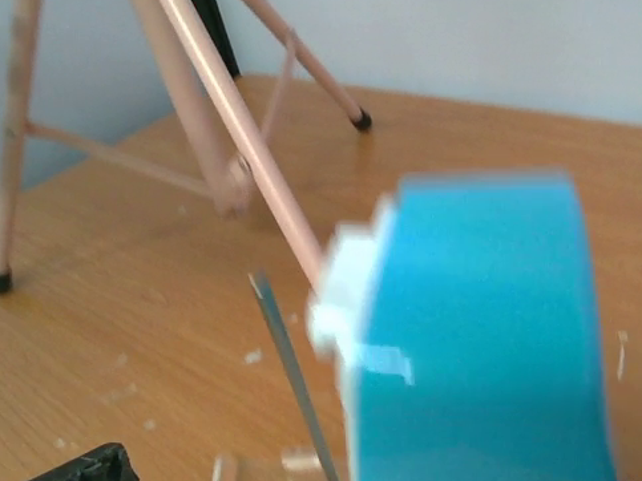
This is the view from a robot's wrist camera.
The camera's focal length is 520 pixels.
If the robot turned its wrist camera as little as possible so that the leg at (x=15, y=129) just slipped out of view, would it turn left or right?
right
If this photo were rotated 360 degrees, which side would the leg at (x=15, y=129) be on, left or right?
left
